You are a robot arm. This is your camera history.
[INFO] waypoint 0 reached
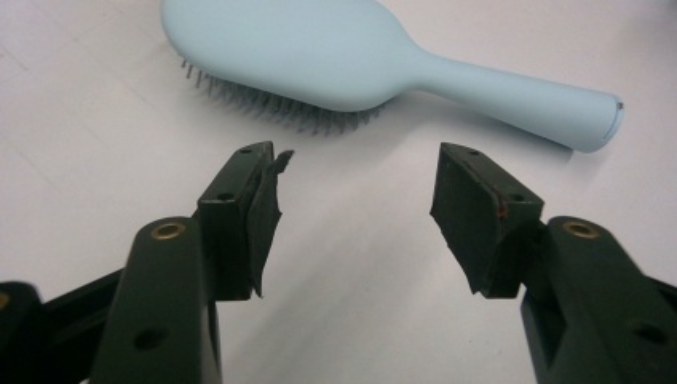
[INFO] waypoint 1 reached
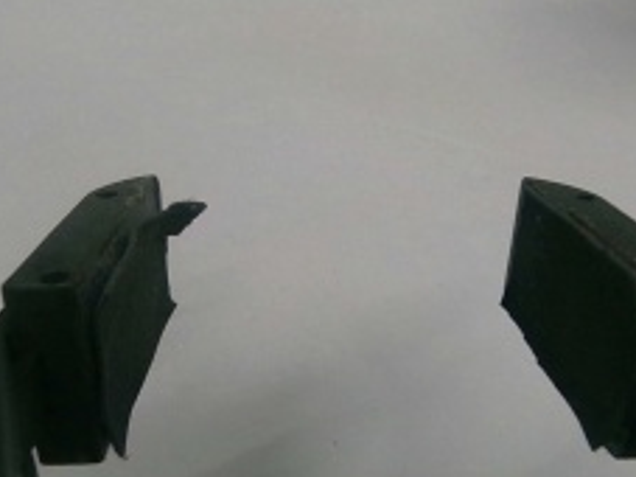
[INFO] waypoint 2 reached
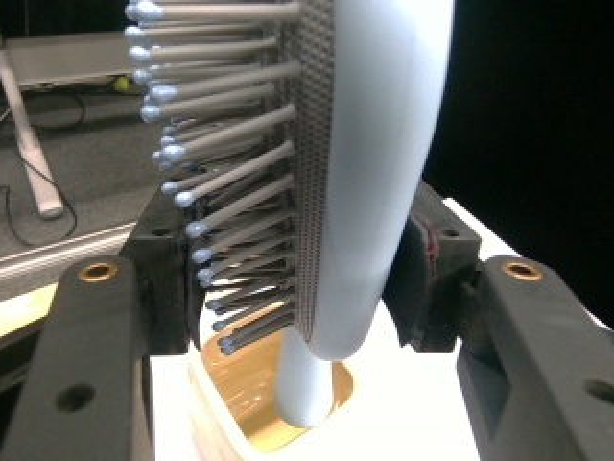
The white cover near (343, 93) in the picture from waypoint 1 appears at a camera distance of 218 mm.
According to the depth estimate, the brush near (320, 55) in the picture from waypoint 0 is 157 mm from the camera.
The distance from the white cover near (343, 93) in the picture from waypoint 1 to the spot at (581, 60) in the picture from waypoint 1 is 111 mm.
